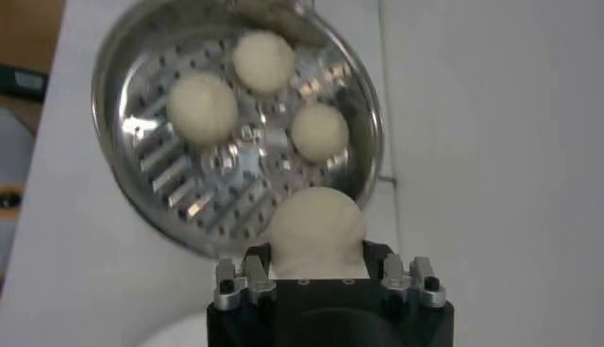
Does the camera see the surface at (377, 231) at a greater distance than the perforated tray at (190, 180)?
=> yes
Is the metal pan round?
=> Yes, it's round.
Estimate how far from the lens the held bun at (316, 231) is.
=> 23.0 cm, roughly.
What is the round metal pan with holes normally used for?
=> It is normally used for steaming or draining food.
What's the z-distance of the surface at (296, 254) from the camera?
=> The camera is 22.8 cm from the surface at (296, 254).
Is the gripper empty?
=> No, it is holding a pale, rounded item that looks like a bun.
